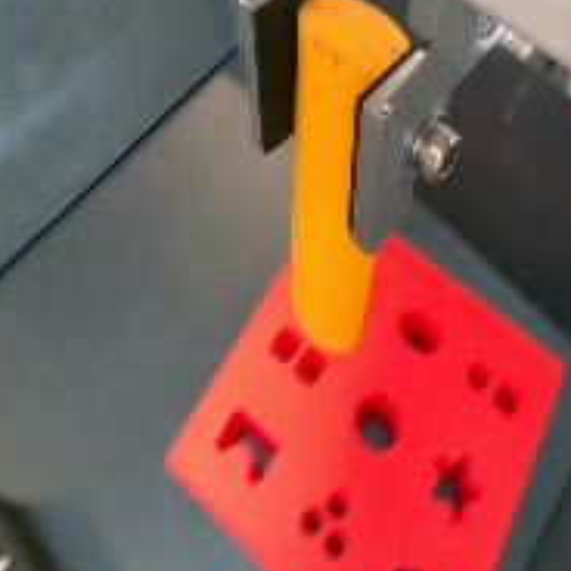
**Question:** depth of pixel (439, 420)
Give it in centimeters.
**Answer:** Estimated at 37.5 cm.

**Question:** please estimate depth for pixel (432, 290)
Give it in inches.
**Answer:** It's roughly 16.3 in from the lens.

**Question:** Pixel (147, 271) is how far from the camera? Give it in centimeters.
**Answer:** 49.2 cm.

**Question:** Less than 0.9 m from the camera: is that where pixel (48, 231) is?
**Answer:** yes

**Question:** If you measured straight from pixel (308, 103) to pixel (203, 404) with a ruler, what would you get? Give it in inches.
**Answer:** Looks like 11.0 in.

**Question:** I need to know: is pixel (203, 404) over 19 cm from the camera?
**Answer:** yes

